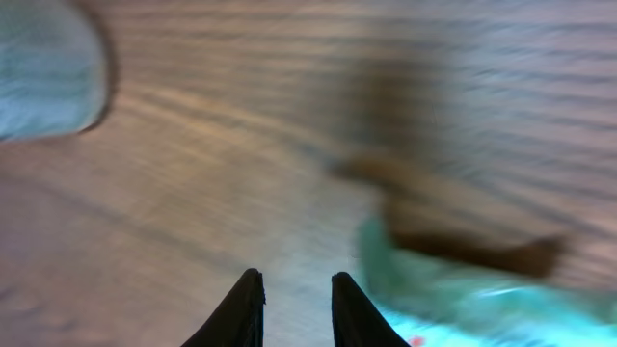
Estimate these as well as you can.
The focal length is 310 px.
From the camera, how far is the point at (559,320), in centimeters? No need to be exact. 11 cm
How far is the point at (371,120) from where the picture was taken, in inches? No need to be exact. 5 in
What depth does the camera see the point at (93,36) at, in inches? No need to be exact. 6 in
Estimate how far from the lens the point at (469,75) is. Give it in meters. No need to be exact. 0.11 m
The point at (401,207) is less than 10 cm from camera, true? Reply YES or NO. NO
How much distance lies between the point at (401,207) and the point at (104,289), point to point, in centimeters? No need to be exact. 18 cm
